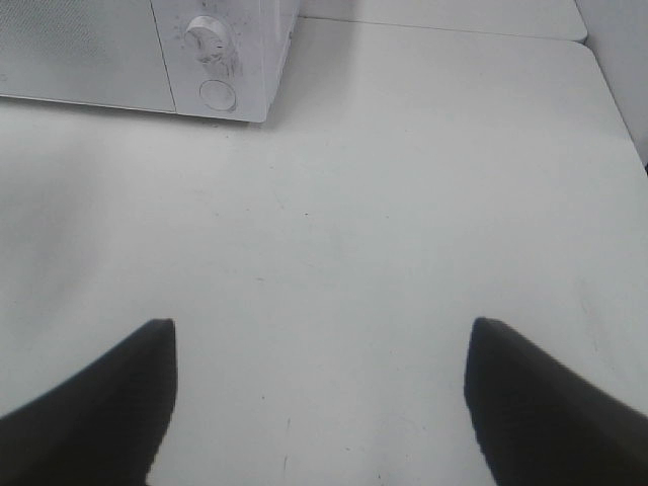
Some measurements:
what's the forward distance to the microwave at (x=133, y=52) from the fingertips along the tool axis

39.9 centimetres

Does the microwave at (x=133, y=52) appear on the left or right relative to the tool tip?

Left

